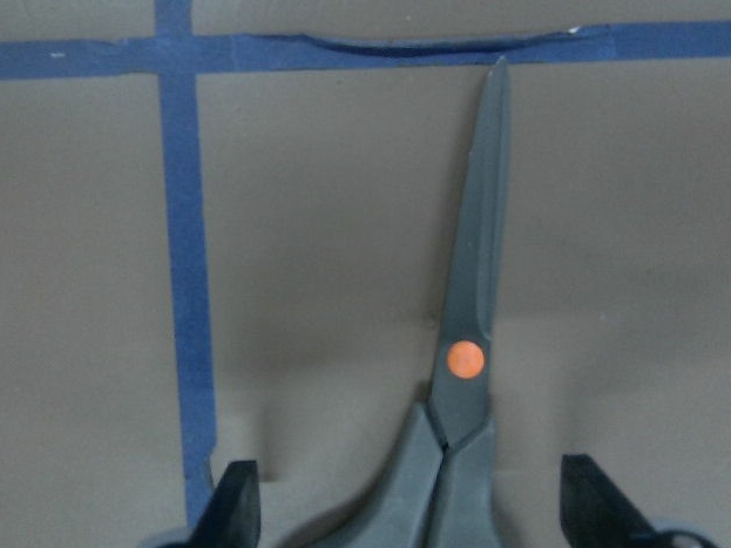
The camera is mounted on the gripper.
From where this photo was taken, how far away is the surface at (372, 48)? 5.8 inches
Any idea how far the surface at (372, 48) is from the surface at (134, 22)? 2.5 inches
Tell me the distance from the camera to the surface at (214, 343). 6.0 inches
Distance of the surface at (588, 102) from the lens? 6.0 inches
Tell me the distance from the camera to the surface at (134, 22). 5.7 inches
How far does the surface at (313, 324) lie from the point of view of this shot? 6.0 inches
